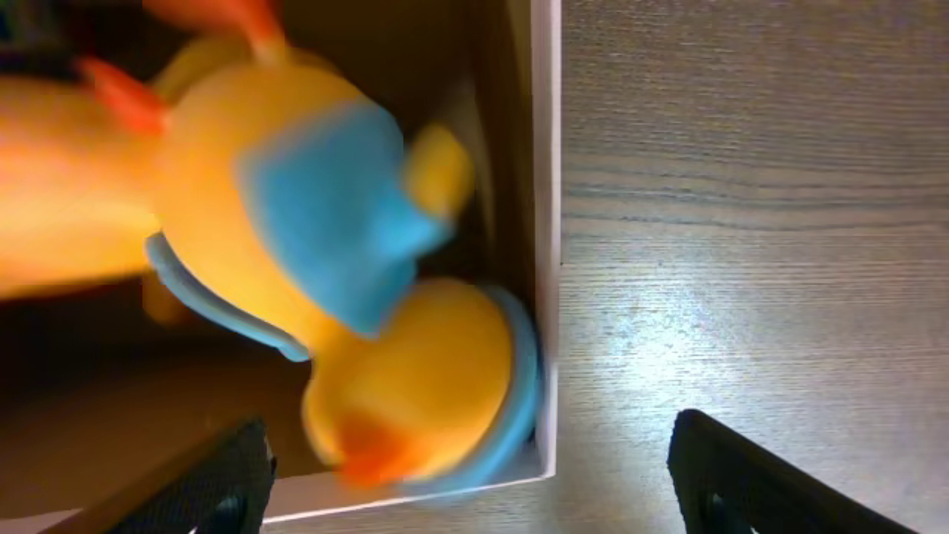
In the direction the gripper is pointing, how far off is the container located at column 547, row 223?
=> 24mm.
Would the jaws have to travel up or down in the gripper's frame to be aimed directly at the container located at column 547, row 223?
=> Up.
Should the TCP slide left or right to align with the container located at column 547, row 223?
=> Right.
